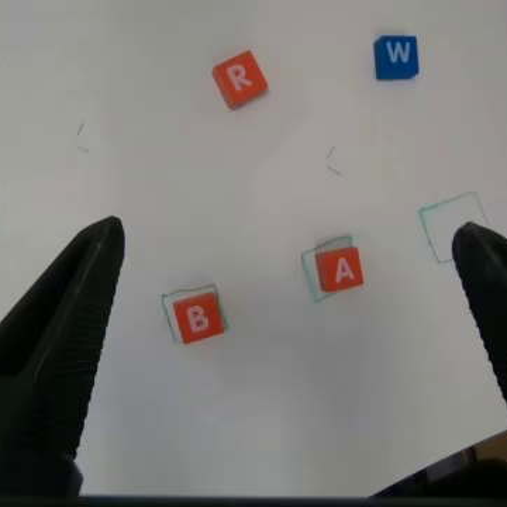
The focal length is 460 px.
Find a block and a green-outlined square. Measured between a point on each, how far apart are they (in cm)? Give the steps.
Block: pixel (240, 79), depth ~ 32.2 cm
Green-outlined square: pixel (168, 297), depth ~ 33.0 cm
Offset across the image ~ 16.4 cm
Depth offset = 33.0 - 32.2 = 0.8 cm
Straight-line distance = sqrt(offset across the image**2 + depth offset**2) = sqrt(16.4**2 + 0.8**2) = 16.4 cm
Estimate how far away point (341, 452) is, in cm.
36.2
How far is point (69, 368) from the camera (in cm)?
8.9
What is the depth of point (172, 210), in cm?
33.0
